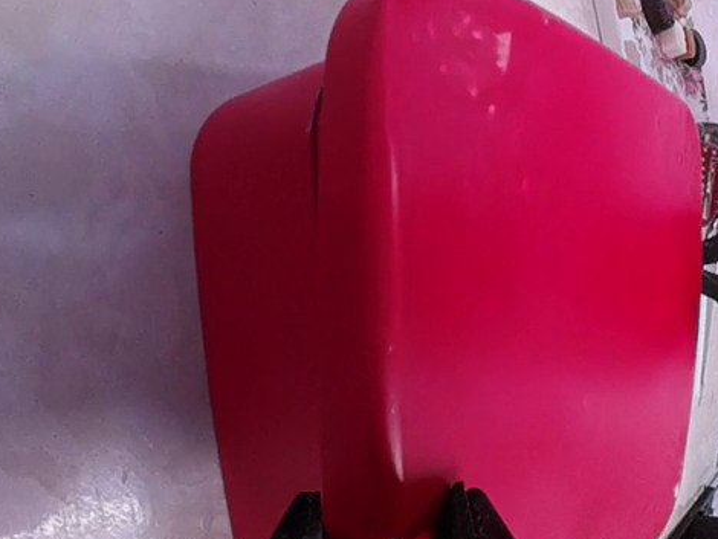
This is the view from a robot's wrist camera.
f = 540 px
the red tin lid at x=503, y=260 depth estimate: 0.091 m
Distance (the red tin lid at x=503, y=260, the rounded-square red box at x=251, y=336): 0.054 m
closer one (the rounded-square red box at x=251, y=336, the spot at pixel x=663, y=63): the rounded-square red box at x=251, y=336
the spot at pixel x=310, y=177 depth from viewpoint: 0.091 m
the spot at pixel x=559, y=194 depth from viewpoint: 0.104 m
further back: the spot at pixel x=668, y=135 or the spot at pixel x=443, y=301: the spot at pixel x=668, y=135
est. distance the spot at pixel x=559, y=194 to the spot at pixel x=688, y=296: 0.110 m
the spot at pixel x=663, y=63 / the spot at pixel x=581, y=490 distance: 0.365 m
